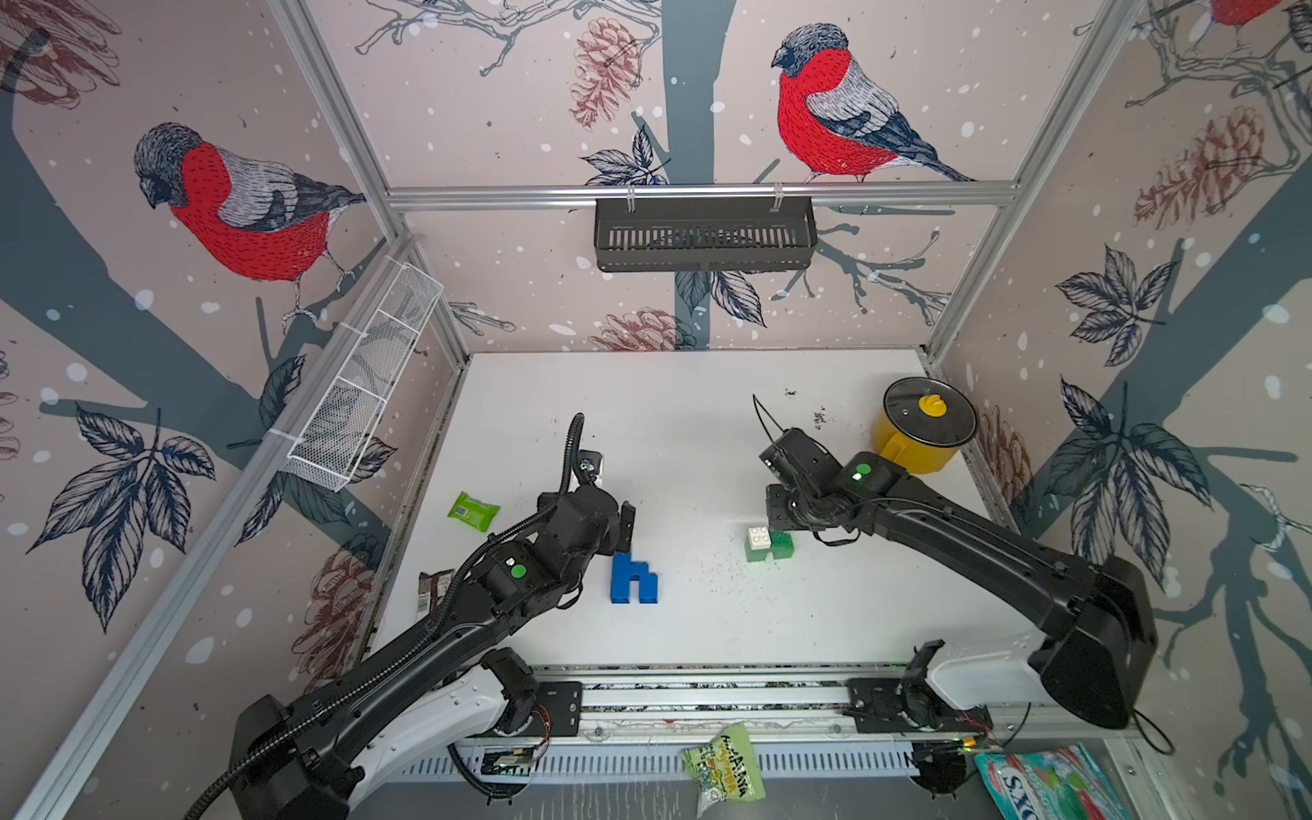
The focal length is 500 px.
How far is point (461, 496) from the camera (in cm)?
97.3
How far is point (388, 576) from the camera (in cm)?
93.7
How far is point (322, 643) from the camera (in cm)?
79.5
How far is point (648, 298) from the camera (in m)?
1.164
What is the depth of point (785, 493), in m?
0.723
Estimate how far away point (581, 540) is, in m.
0.575
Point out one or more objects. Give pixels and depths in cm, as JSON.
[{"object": "white wire mesh basket", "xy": [329, 451], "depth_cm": 73.1}]
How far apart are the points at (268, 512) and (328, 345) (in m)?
0.252
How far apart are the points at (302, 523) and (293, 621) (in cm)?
14.1
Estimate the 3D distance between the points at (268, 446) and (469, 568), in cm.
34.2
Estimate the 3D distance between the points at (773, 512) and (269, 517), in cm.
71.5
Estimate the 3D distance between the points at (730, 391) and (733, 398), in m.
0.021
